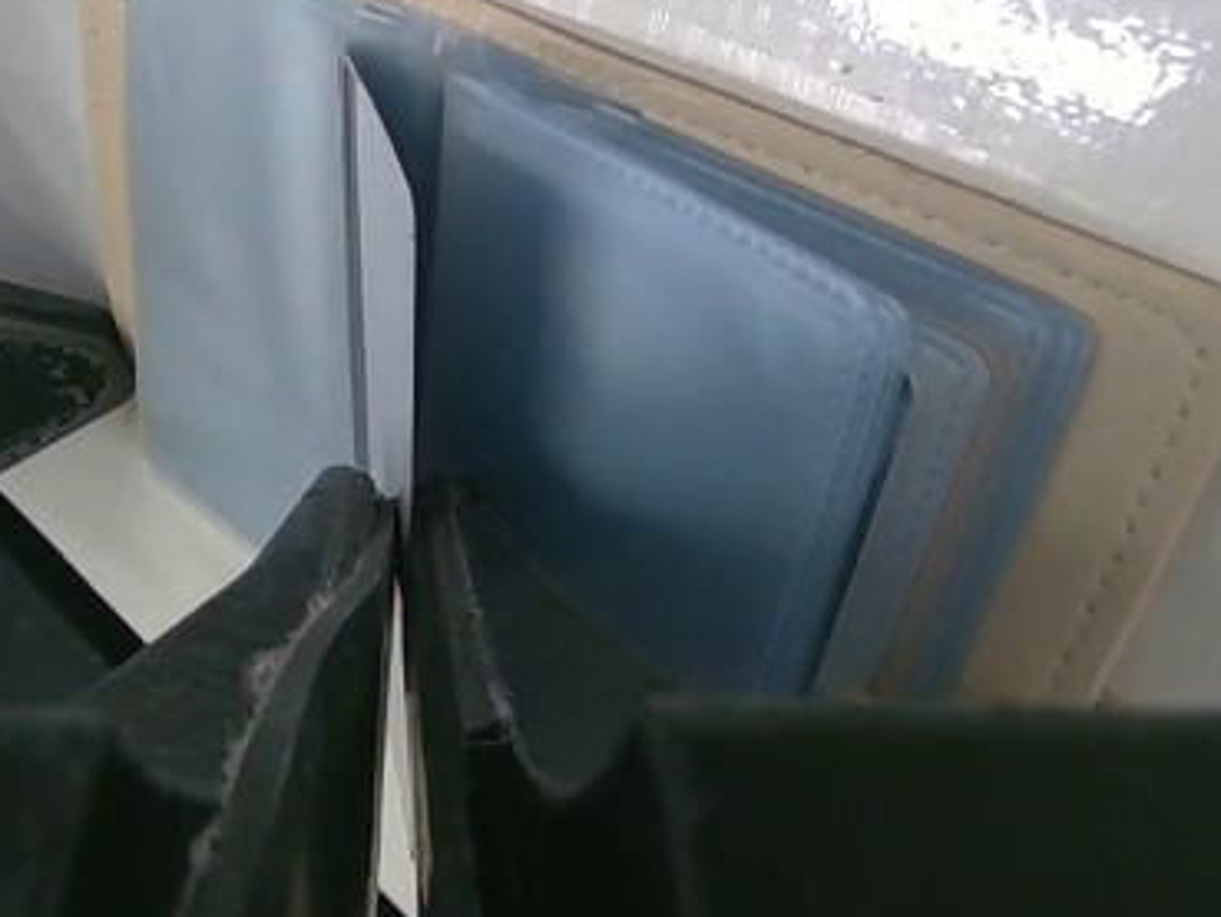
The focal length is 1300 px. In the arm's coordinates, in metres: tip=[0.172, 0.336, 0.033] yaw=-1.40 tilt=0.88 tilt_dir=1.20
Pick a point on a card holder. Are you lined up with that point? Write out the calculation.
Card holder: pixel (656, 379)
Where the gripper would land if it went straight down: (527, 435)
Gap right in the picture ≈ 0.026 m
Gap up in the picture ≈ 0.023 m
Picture right, in the arm's axes = (cos(yaw), sin(yaw)) = (cos(-1.40), sin(-1.40)) = (0.170, -0.985)
Picture up, in the arm's axes = (-sin(yaw), cos(yaw)) = (0.985, 0.170)
Move = gap right * picture right + gap up * picture up = 0.026 * (0.170, -0.985) + 0.023 * (0.985, 0.170) = (0.027, -0.022) m
New position = tip + move = (0.172, 0.336) + (0.027, -0.022) = (0.199, 0.314) m
Distance to move = sqrt(0.027^2 + (-0.022)^2) = 0.035 m
Lined up (within 0.02 m)? 0.035 >= 0.02, so no
